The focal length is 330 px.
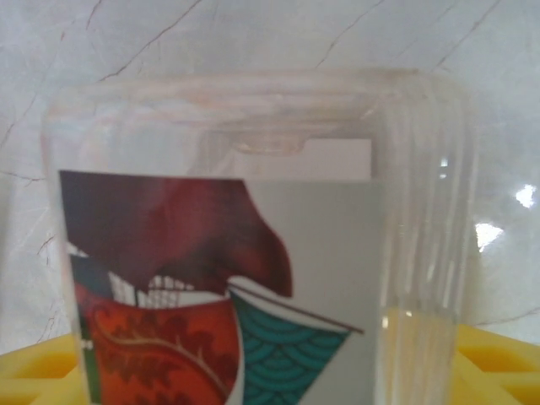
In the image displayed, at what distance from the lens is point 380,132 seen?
0.082 metres

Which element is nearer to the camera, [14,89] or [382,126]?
[382,126]

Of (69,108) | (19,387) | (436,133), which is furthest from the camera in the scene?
(69,108)

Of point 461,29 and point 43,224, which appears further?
point 43,224

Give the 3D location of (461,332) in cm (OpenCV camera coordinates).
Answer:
(4.5, 2.9, 7.5)

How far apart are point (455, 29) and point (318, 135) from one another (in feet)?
0.126

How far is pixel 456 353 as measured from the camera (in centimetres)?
6.9

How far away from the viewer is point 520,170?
0.078 metres

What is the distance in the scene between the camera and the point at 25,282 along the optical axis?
12.5cm

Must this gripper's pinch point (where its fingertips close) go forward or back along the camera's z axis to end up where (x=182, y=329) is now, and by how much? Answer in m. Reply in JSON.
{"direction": "back", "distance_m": 0.044}

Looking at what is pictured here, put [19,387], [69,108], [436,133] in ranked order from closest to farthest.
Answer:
[19,387] < [436,133] < [69,108]

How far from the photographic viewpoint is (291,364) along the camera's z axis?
0.048 m

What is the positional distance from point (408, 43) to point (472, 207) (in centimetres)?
4.3

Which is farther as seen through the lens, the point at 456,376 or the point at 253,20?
the point at 253,20

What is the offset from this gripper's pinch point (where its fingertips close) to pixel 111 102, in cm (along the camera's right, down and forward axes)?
(-4.8, -6.5, 0.6)

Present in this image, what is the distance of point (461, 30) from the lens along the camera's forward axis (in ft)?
0.244

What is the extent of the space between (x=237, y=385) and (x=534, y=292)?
0.265 ft

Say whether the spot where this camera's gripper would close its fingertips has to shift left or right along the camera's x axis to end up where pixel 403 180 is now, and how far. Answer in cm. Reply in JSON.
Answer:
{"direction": "right", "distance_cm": 3.3}

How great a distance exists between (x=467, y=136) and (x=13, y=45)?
0.437ft

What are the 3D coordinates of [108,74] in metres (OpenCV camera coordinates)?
(-0.047, -0.038, 0.097)

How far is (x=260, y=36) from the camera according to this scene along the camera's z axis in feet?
0.278

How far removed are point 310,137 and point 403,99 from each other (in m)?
0.024

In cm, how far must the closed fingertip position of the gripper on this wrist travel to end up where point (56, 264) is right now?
8.3

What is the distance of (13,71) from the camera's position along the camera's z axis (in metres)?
0.104

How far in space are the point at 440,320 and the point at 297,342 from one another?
54 mm

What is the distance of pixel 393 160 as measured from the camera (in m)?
0.082

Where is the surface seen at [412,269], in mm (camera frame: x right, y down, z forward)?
(37, 17, 84)
